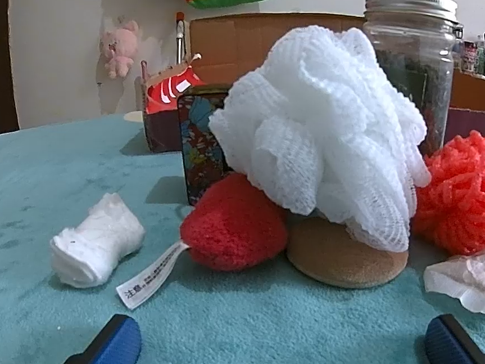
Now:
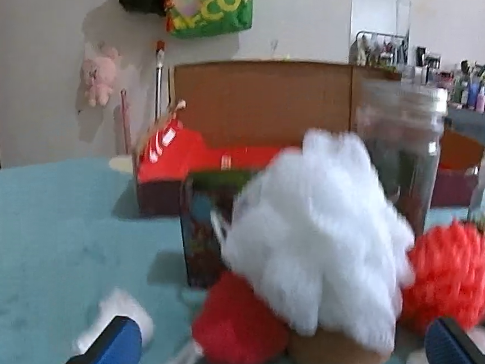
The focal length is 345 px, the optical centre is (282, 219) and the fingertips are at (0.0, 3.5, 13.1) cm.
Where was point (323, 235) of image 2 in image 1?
[318, 99]
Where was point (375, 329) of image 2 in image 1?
[383, 216]
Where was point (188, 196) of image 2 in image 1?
[187, 103]
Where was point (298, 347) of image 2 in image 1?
[299, 248]
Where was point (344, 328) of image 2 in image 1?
[347, 215]
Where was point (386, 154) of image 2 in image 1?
[395, 61]
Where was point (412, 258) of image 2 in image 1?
[426, 159]
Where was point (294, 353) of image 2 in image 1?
[294, 254]
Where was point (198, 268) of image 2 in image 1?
[198, 183]
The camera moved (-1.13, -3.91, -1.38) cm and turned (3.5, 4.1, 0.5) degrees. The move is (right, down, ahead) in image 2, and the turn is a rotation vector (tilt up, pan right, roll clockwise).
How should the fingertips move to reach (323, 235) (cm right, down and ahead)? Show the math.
In image 1: (318, 99)
Lens distortion: small
Without the rotation = (318, 99) rotated by (-3.5, -4.1, -0.5) degrees = (292, 122)
Disparity in y = 122 - 235 = -113 px
Pixels from centre = 122 - 219 = -97 px
Depth = (focal length * move down - pixels from centre * move ahead) / disparity = (345 * (-3.91) - (-97) * (-1.38)) / (-113) = (-1348.95 - 133.86) / (-113) = -1482.81 / (-113) = 13.1 cm
Right of the camera = (x - centre x) * depth / focal length = (323 - 282) * 13.1 / 345 = 1.6 cm
Down from the camera = (y - centre y) * depth / focal length = (235 - 219) * 13.1 / 345 = 0.6 cm
From the fingertips = (right, down, depth) - fingertips = (1.6, 0.6, 13.1) - (0.0, 3.5, 13.1) = (1.6, -2.9, 0.0) cm
Would closing now pinch that exact spot? no
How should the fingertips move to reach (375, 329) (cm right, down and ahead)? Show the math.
In image 1: (383, 216)
Lens distortion: too large to triangulate
Depth: about 12.9 cm
Right of the camera: about 3.7 cm
Down from the camera: about 4.4 cm
From the fingertips = (right, down, depth) - fingertips = (3.7, 4.4, 12.9) - (0.0, 3.5, 13.1) = (3.7, 0.9, -0.2) cm
Would closing now pinch that exact spot? maybe
